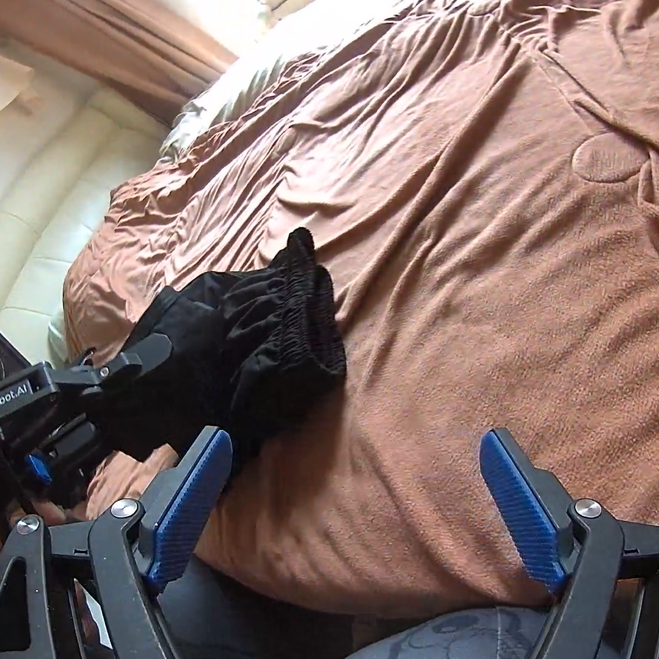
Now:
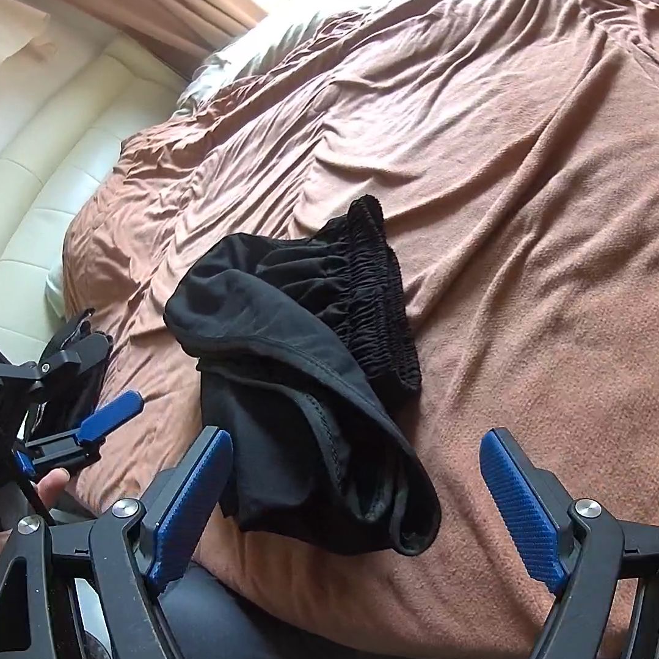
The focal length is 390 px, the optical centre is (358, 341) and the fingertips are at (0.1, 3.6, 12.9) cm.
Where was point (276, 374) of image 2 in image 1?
[229, 379]
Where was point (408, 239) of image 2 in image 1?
[340, 259]
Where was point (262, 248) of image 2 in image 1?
[230, 281]
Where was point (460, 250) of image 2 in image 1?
[373, 262]
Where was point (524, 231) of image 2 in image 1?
[424, 239]
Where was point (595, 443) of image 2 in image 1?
[477, 401]
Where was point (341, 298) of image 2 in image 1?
[278, 309]
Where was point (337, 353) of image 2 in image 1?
[271, 351]
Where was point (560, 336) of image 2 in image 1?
[450, 319]
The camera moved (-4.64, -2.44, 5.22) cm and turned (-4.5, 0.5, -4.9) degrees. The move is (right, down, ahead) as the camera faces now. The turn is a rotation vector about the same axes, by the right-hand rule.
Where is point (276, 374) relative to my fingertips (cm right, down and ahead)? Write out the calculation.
Same point in image 1: (229, 379)
Lens distortion: too large to triangulate
Depth by eye ≈ 17.7 cm
Right of the camera = (x − centre x) × depth ÷ focal length = (276 − 358) × 17.7 ÷ 390 = -3.7 cm
Down from the camera = (y − centre y) × depth ÷ focal length = (374 − 341) × 17.7 ÷ 390 = 1.5 cm
From the fingertips = (right, down, depth) − fingertips = (-3.7, 1.5, 17.7) − (0.1, 3.6, 12.9) = (-3.8, -2.1, 4.8) cm
Between the fingers? no
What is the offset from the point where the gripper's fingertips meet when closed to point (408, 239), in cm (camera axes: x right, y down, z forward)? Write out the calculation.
Same point in image 1: (340, 259)
Lens distortion: small
With the camera's turn undone = (340, 259) rotated by (4.5, -0.5, 4.9) degrees = (345, 225)
Parallax in x = 345 − 408 = -63 px
Pixels from centre = 345 − 358 = -13 px
Depth = (focal length × move right − pixels from centre × move ahead) ÷ parallax = (390 × (-4.64) − (-13) × 5.22) ÷ (-63) = (-1809.6 − (-67.86)) ÷ (-63) = -1741.74 ÷ (-63) = 27.6 cm
Right of the camera ≈ 3.6 cm
Down from the camera ≈ -7.5 cm
From the fingertips = (right, down, depth) − fingertips = (3.6, -7.5, 27.6) − (0.1, 3.6, 12.9) = (3.5, -11.1, 14.7) cm
Between the fingers? no
